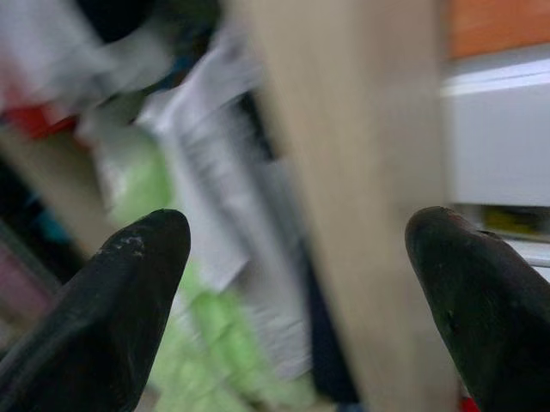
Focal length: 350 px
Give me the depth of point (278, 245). Estimated at 49.4 cm.
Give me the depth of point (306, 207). Estimated at 20.9 cm.
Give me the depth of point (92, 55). Estimated at 39.4 cm.
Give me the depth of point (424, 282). Estimated at 9.0 cm.
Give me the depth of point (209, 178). Estimated at 43.2 cm.
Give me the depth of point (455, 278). Estimated at 7.5 cm.
